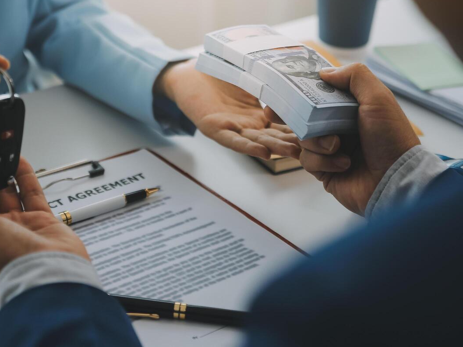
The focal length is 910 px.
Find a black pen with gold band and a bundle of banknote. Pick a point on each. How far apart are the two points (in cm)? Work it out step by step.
Black pen with gold band: pixel (179, 311), depth ≈ 60.2 cm
Bundle of banknote: pixel (280, 78), depth ≈ 69.2 cm
Gap across the image ≈ 17.8 cm
Depth gap = 69.2 − 60.2 = 9.0 cm
Straight-line distance = √(gap across the image² + depth gap²) = √(17.8² + 9.0²) = 19.9 cm
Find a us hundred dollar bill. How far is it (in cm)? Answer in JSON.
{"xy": [282, 66], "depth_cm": 71.2}
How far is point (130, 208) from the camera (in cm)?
70.5
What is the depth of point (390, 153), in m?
0.679
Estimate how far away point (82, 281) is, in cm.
54.2
